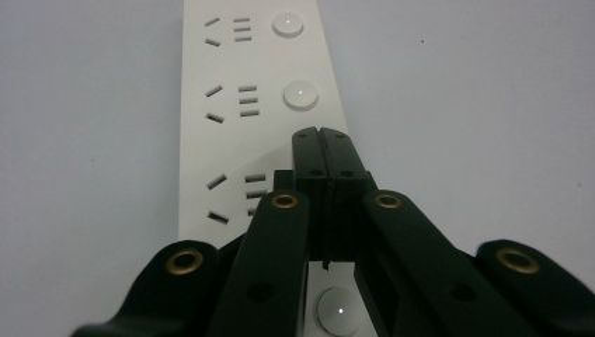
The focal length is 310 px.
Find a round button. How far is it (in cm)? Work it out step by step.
Location: (288, 24)
Edges: (272, 25), (302, 25)
Apparent size = 302 − 272 = 30 px
Real size ≈ 1.5 cm
Depth = focal length × real size ÷ apparent size = 310 × 1.5 ÷ 30 = 15.5 cm
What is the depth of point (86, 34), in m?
0.194
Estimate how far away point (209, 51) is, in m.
0.147
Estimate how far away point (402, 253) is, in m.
0.061
